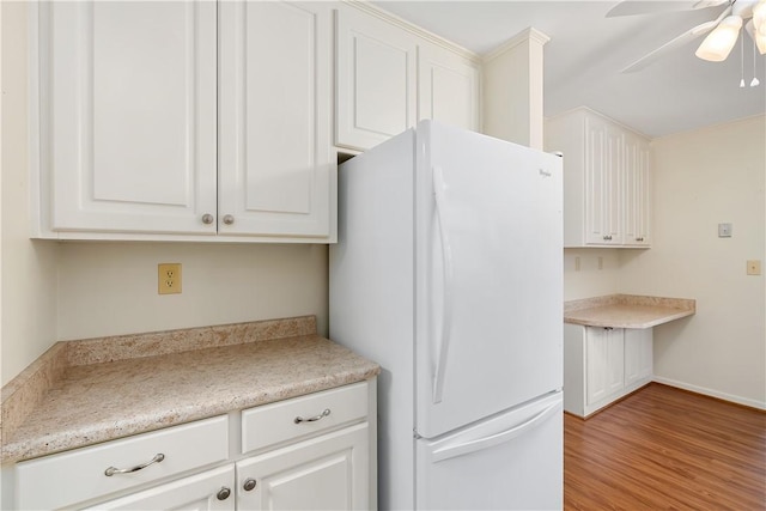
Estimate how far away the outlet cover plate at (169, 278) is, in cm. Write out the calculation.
Opposite edges: (169, 262), (169, 294)
Physical size ~ 13.2 cm
Apparent size = 294 - 262 = 32 px
Focal length ~ 340 px
Depth = focal length * physical size / apparent size = 340 * 13.2 / 32 = 140.2 cm
